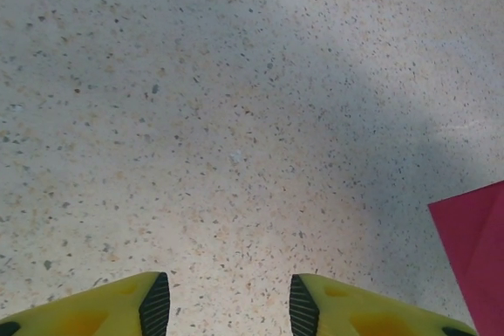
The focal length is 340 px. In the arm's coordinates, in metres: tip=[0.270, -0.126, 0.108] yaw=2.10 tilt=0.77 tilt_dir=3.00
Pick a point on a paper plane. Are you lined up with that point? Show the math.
Paper plane: pixel (476, 257)
Going straight down, the gripper lands at: (132, 246)
Offset right in the image ≈ 0.222 m
Offset up in the image ≈ -0.015 m
Image right, in the arm's axes = (cos(yaw), sin(yaw)) = (cos(2.10), sin(2.10)) = (-0.505, 0.863)
Image up, in the arm's axes = (-sin(yaw), cos(yaw)) = (-0.863, -0.505)
Move = offset right × image right + offset up × image up = 0.222 × (-0.505, 0.863) + (-0.015) × (-0.863, -0.505) = (-0.099, 0.199) m
New position = tip + move = (0.270, -0.126) + (-0.099, 0.199) = (0.171, 0.073) m
Distance to move = √((-0.099)² + 0.199²) = 0.222 m
Lined up (within 0.02 m)? 0.222 ≥ 0.02, so no
